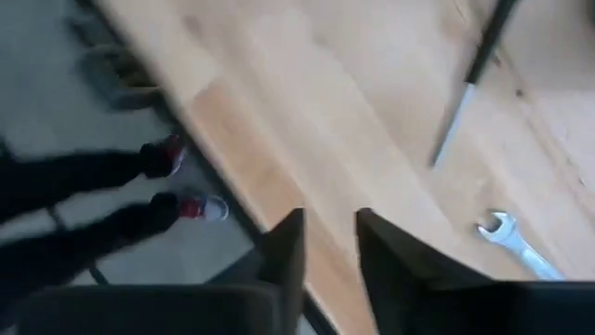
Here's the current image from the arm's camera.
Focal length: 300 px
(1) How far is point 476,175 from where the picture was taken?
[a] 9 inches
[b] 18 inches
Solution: a
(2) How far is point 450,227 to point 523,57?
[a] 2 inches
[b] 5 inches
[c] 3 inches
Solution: b
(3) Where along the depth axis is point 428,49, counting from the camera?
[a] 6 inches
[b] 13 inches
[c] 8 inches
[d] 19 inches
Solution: c
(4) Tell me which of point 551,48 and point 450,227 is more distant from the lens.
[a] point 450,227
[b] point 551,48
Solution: a
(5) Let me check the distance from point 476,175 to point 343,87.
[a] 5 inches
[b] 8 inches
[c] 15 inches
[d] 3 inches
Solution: a
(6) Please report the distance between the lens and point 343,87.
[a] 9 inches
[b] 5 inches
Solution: a
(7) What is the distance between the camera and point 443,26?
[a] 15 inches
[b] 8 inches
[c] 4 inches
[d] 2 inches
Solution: b
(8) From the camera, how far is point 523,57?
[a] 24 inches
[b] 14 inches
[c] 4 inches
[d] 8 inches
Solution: d
